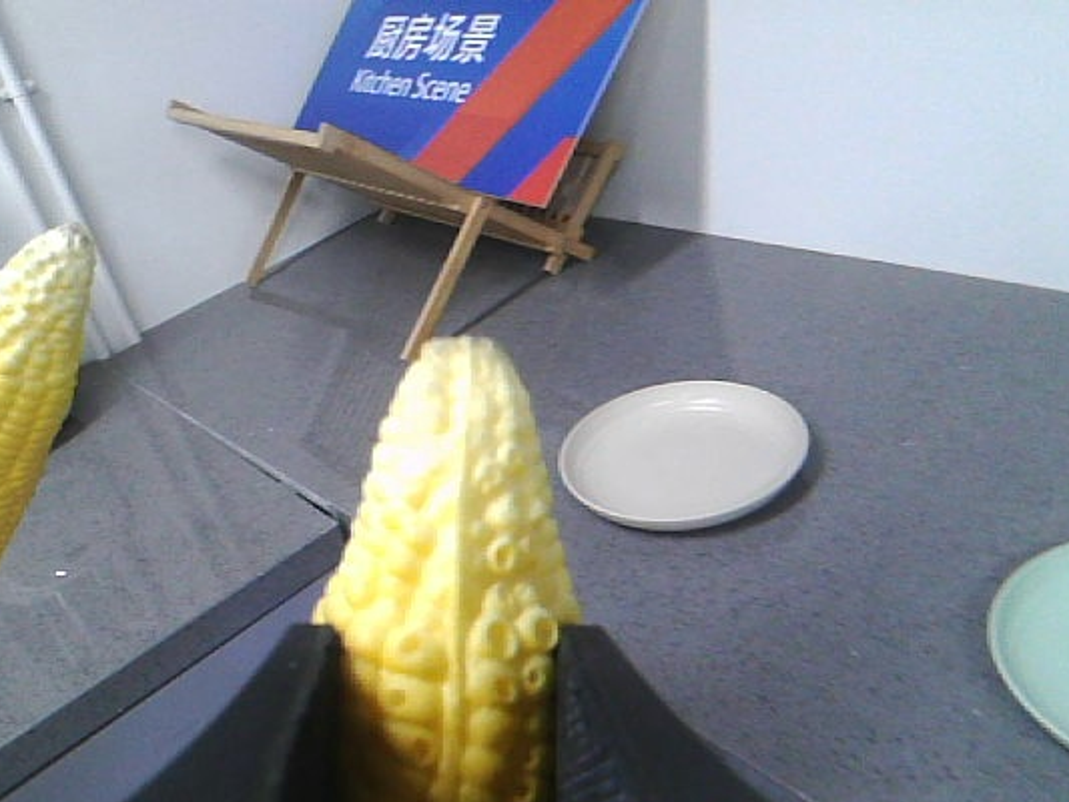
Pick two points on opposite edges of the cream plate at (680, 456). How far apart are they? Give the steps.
True size: about 19.8 cm
Edges: (560, 456), (805, 456)
Apparent size = 805 - 560 = 245 px
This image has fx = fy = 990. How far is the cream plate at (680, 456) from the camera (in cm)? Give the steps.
Depth = focal length * true size / apparent size = 990 * 19.8 / 245 = 80.0 cm
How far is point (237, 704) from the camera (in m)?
0.094
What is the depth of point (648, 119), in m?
1.190
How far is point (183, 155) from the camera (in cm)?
136.6
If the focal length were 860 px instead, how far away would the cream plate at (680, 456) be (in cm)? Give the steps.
Depth = focal length * true size / apparent size = 860 * 19.8 / 245 = 69.5 cm
